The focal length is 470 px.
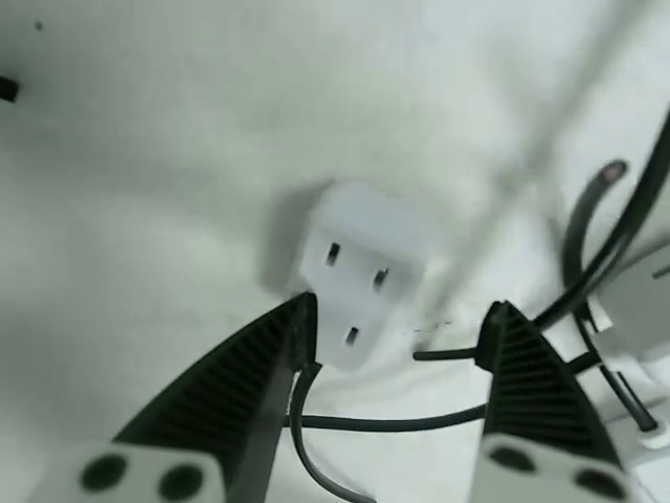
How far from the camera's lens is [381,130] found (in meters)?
0.107

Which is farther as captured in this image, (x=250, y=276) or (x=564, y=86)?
(x=250, y=276)

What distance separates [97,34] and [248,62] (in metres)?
0.031

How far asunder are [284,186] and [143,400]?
0.119m

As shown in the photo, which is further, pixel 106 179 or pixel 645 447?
pixel 645 447

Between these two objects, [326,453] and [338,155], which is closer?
[338,155]

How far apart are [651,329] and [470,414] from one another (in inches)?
2.65

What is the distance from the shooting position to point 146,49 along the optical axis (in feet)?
0.328

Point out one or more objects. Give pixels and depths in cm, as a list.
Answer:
- small white outlet block [361,258]: 13.2 cm

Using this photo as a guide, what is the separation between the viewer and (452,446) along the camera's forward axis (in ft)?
0.634

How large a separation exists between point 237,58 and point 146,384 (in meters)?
0.131

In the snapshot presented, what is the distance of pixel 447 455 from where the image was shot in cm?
19.8

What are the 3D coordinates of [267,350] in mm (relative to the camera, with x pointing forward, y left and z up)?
(106, 14, -24)

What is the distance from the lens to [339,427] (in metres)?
0.180

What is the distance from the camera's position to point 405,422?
17.2cm

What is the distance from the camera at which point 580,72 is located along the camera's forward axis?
0.097 meters

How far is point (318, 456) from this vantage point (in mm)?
206

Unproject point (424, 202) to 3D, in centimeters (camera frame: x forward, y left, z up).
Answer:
(11.9, -2.4, 1.1)
